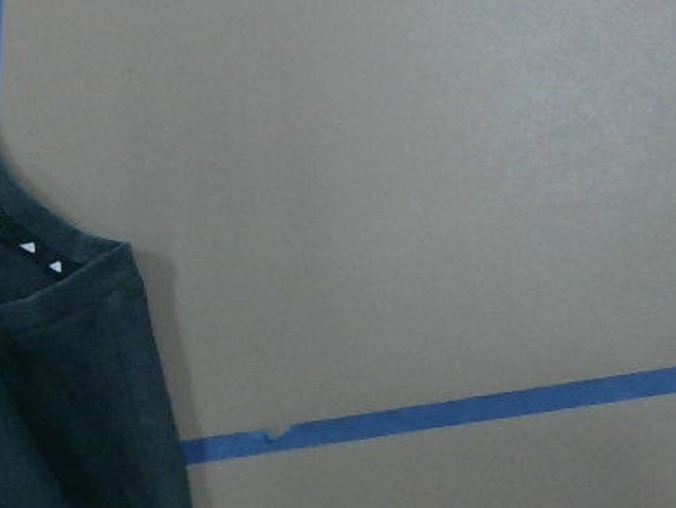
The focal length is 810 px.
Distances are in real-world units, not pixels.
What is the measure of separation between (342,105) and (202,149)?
0.224 feet

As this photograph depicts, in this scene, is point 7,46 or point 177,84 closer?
point 177,84

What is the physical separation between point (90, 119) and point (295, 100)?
0.332 feet

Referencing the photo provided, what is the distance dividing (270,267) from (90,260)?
0.082 metres

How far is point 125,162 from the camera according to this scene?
15.40 inches

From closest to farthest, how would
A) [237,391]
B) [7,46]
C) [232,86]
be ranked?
[237,391], [232,86], [7,46]

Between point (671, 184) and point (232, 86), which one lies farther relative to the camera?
point (232, 86)

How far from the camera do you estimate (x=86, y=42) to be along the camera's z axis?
419mm

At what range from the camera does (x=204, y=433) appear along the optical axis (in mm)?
340

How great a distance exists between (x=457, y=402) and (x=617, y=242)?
94 millimetres

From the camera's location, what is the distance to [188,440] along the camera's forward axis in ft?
1.117

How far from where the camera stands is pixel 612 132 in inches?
13.59

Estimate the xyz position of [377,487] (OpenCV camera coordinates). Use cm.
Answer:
(1.6, 9.1, 31.9)

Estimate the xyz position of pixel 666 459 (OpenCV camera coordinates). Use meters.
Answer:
(0.124, 0.078, 0.299)

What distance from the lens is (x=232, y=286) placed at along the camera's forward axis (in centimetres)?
35.9

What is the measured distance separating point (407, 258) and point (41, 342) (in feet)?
0.531

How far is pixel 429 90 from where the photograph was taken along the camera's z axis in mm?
371

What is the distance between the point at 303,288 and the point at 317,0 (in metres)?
0.147

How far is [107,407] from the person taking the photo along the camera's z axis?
1.132 feet

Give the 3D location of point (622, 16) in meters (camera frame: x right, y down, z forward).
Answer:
(0.132, -0.110, 0.362)

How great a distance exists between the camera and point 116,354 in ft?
1.153

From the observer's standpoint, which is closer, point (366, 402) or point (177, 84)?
point (366, 402)

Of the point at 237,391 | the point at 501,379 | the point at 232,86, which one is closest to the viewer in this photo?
the point at 501,379
